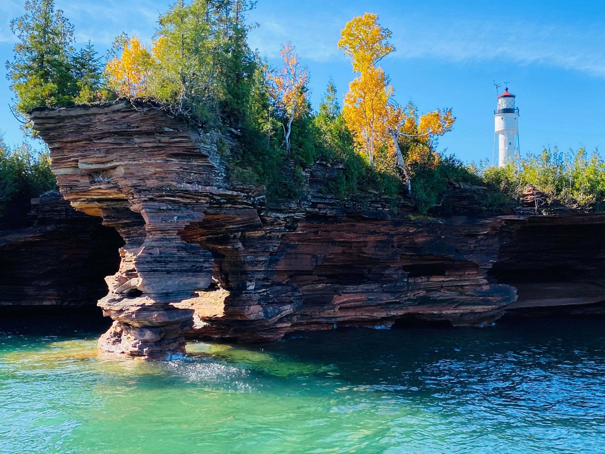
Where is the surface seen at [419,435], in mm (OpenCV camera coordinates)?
(2919, 5195, 12086)

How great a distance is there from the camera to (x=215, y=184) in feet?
60.2

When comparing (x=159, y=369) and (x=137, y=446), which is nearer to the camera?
(x=137, y=446)

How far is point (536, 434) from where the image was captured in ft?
40.4

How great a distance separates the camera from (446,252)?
2541 cm

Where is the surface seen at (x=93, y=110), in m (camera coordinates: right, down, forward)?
(-7.28, -4.03, 16.86)

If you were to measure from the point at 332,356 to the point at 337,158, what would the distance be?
9401 millimetres

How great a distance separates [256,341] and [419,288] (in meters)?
9.23

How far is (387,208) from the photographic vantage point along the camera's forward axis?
24.1 m

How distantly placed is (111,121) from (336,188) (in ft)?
33.9

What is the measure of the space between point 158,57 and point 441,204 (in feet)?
53.2

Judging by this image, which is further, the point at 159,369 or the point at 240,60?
the point at 240,60

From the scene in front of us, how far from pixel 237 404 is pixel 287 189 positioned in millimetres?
10144

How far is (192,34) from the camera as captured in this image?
58.4 ft

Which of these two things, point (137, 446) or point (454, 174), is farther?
point (454, 174)

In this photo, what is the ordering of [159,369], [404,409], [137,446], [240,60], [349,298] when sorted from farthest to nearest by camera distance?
[349,298]
[240,60]
[159,369]
[404,409]
[137,446]

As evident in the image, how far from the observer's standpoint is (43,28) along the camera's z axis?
23828mm

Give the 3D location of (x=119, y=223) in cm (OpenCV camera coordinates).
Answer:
(-720, -14, 1914)

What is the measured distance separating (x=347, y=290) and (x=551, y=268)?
14.9 m

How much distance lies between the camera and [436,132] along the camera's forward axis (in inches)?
1114

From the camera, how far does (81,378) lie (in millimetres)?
15461

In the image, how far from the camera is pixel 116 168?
58.0ft

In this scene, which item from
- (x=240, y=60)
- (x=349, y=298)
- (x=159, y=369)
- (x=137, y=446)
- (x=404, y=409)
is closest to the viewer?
(x=137, y=446)
